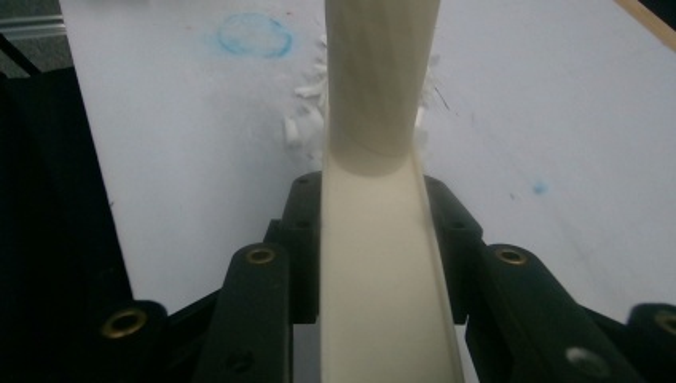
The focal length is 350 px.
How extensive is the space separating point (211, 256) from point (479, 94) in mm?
210

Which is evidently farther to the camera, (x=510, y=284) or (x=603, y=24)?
(x=603, y=24)

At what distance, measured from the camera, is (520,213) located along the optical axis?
0.206 metres

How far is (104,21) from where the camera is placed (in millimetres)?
212

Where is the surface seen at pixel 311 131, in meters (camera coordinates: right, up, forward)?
(-0.015, 0.035, 0.202)

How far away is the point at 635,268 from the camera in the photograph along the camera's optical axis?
204 mm

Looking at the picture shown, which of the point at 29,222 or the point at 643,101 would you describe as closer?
the point at 29,222

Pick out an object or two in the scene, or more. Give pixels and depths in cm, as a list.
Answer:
- scraper (375,257): 8.0 cm

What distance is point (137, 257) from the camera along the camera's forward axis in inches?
5.94

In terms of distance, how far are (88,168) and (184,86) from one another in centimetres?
9.2

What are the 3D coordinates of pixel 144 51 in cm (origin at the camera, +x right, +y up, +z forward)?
(-11.6, 8.3, 20.6)

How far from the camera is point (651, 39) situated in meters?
0.346

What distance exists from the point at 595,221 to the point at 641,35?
0.855ft

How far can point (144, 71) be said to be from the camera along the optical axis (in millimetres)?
200

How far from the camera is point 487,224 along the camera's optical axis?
7.76 inches

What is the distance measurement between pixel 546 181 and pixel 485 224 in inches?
2.45

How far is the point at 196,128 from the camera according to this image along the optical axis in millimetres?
188

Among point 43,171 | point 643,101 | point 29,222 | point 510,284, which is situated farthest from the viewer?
point 643,101
